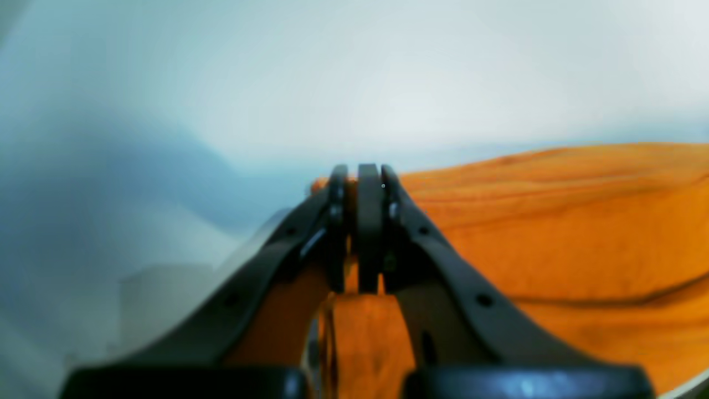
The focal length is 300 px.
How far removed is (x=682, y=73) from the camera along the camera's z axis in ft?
0.68

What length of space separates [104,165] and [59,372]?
0.12 m

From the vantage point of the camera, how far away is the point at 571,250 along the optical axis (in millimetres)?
204

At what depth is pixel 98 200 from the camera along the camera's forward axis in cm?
15.9

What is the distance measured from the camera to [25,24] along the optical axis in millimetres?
144

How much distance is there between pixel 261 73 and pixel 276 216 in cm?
8.1

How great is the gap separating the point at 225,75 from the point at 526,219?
0.663ft

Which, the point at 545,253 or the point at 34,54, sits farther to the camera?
the point at 545,253

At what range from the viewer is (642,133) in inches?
8.15

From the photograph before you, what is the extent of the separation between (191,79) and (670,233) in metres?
0.33

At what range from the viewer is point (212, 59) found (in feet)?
0.54

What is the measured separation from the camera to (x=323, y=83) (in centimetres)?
17.7

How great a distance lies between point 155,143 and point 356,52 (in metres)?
0.12

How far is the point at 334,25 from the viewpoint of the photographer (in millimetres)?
177

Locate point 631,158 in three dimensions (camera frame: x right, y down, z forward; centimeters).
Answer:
(18.5, -3.0, 20.2)

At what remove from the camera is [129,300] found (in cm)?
16.5

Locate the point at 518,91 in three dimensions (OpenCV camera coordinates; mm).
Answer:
(104, -73, 197)

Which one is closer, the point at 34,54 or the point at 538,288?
the point at 34,54

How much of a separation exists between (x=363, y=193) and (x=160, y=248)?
0.13 m

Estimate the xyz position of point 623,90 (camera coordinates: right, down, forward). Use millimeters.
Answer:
(180, -77, 204)
